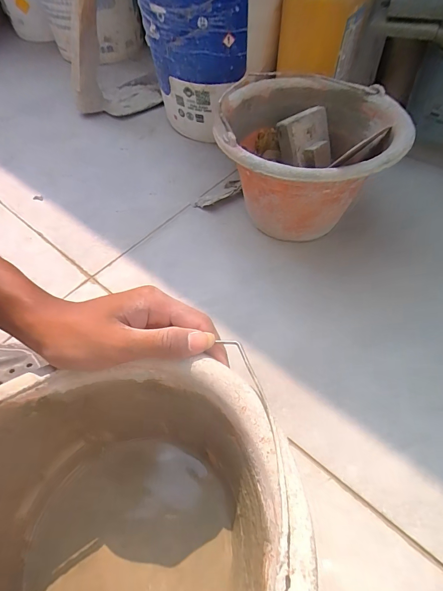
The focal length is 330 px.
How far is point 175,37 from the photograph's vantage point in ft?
1.765

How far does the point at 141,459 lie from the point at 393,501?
249mm

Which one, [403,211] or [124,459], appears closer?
[124,459]

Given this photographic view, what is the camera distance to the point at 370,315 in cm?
44.5

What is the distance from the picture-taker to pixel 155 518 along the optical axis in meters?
0.289

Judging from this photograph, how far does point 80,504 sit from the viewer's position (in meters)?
0.294

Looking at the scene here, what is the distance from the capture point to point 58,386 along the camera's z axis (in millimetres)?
247

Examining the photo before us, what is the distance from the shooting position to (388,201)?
59.0 cm

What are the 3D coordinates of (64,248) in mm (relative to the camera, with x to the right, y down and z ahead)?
(-253, -76, 533)

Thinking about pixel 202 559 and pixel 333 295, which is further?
pixel 333 295

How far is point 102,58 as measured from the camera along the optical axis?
94.3cm

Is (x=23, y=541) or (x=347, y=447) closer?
(x=23, y=541)

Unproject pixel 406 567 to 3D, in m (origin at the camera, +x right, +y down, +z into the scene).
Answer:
(0.165, 0.243, 0.295)

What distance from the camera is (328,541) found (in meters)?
0.310

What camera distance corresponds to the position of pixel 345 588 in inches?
11.44

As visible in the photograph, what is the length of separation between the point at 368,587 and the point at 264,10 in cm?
78.4

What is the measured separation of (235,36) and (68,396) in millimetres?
589

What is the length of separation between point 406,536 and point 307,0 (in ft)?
2.330

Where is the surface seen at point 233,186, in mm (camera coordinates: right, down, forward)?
(23, -203, 618)

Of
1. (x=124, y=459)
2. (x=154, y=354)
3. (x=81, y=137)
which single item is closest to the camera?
(x=154, y=354)

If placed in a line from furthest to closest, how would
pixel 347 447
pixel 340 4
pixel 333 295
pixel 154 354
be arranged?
pixel 340 4 → pixel 333 295 → pixel 347 447 → pixel 154 354

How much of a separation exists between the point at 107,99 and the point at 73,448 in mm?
814

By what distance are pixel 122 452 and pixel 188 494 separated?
0.073 m
